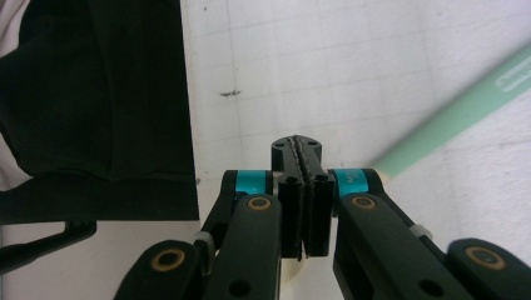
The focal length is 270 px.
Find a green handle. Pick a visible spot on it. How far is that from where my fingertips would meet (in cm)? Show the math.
Where the fingertips would meet: pixel (287, 165), depth ≈ 11.2 cm
Green handle: pixel (460, 114), depth ≈ 12.2 cm
Ahead = object depth - fingertip depth = 12.2 - 11.2 = 1.0 cm
Right of the fingertips ≈ 7.9 cm
Down from the fingertips ≈ -2.2 cm
Straight-line distance = √(ahead² + right² + down²) = √(1.0² + 7.9² + (-2.2)²) = 8.3 cm
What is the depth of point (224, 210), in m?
0.076
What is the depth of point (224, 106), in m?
0.143
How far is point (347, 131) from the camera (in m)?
0.133
